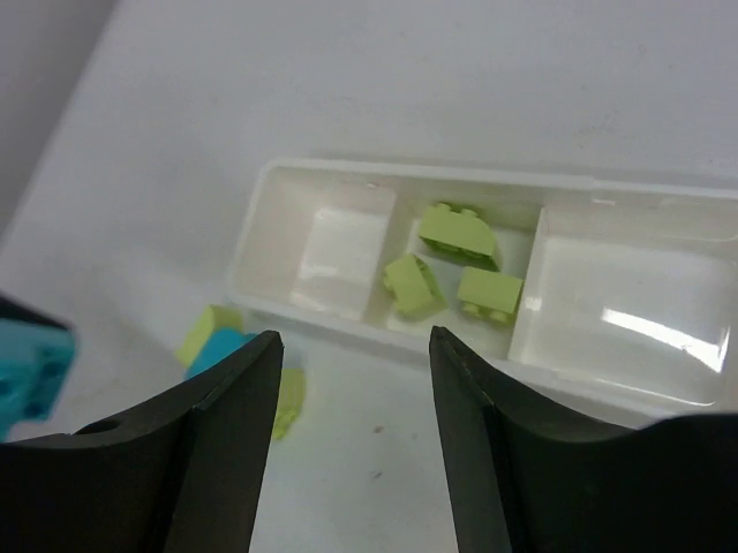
Q1. To bring the long white plastic tray at (626, 264) to the pale yellow-green lego at (216, 317), should the robot move it toward the left or the right side of the image?
A1. left

Q2. Could you work out how the pale yellow-green lego at (216, 317) must move to reach the green brick at (488, 294), in terms of the camera's left/right, up/down and forward/back? Report lengths in cm.
A2. 17.4 to the right / 1.9 up / 8.8 back

